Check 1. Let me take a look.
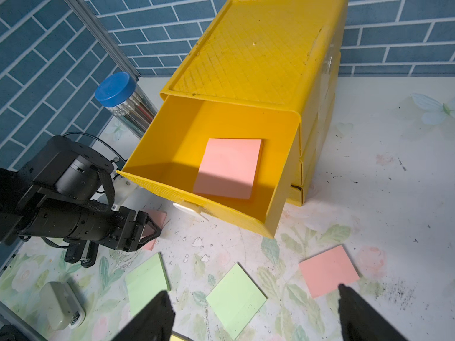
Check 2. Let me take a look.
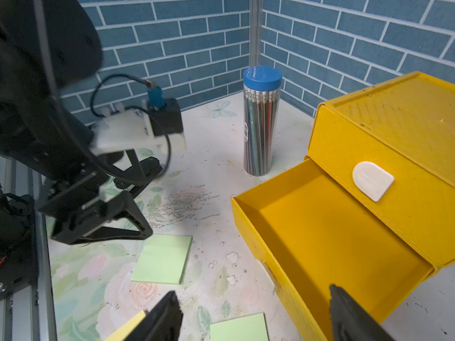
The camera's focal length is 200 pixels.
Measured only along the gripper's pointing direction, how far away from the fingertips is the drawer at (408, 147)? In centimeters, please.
12.6 cm
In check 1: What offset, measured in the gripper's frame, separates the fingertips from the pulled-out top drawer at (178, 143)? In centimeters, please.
11.4 cm to the left, 0.4 cm up and 22.9 cm forward
